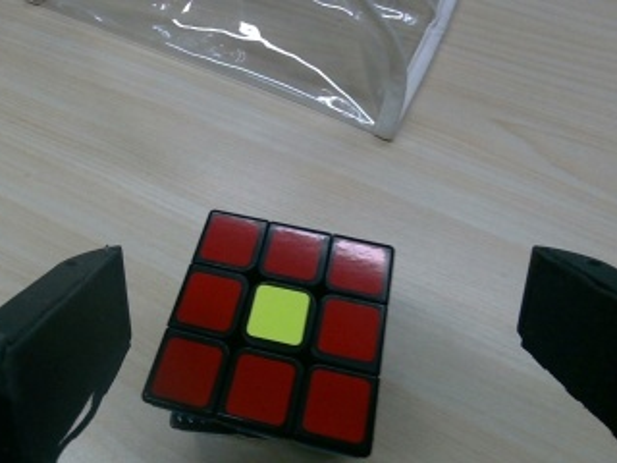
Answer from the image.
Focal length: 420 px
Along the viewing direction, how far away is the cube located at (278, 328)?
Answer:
10.9 centimeters
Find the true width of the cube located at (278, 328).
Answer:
5.5 centimeters
